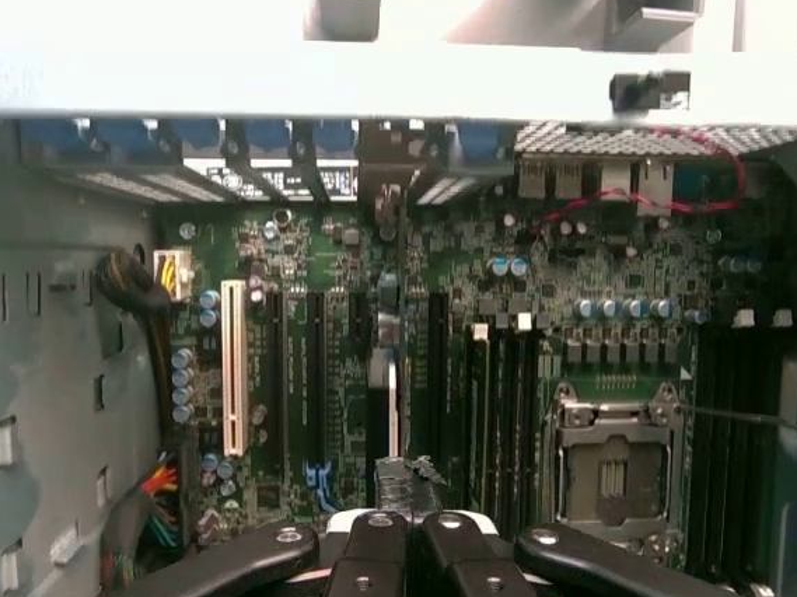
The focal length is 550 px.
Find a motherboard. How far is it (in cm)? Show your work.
Pixel: (537, 311)
Edge pixels: (171, 339), (699, 363)
Size in the image = sqrt((699 - 171)**2 + (363 - 339)**2) = 529 px
Real size ~ 27.6 cm
Distance from the camera = focal length * real size / size in the image = 550 * 27.6 / 529 = 28.7 cm
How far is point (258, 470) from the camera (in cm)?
28.6
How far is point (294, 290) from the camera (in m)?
0.28
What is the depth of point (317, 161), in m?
0.17
